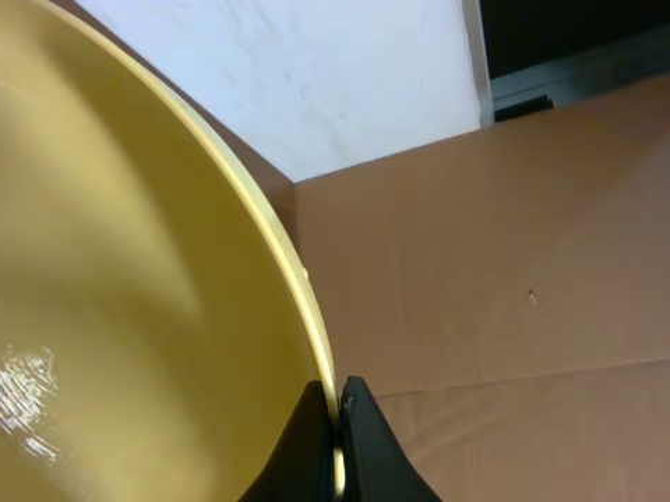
The pale yellow plate seen at (63, 279) — depth (m)? 0.134m.
between the spot at pixel (388, 156) and the spot at pixel (561, 395) which is further from camera The spot at pixel (388, 156).
Depth reading at the spot at pixel (306, 244) (m)? 0.805m.
Judge whether the spot at pixel (566, 448) lies more than 1m away from the camera. Return a boolean. False
What is the distance between the camera and the spot at pixel (0, 179) (m)? 0.127m.
please estimate depth for the spot at pixel (25, 445)
Give it in m. 0.145m.
What's the depth of the spot at pixel (602, 251) in this frame (m)? 0.642m.
